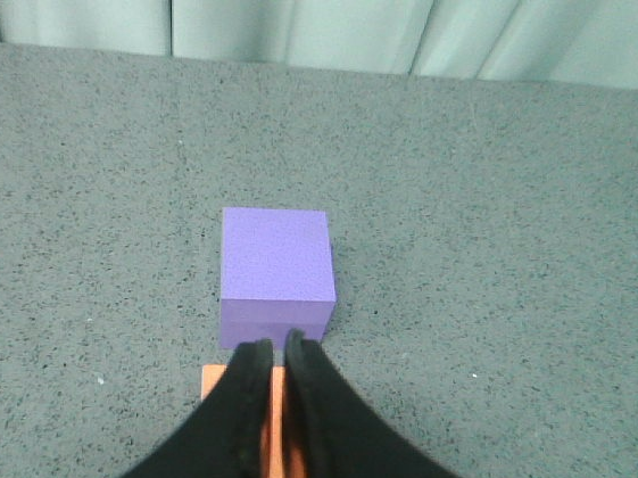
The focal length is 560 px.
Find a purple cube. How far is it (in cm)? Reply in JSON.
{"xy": [278, 278], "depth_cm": 29.3}
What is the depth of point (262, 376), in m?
0.10
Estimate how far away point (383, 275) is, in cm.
37.4
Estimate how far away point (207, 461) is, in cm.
7.1
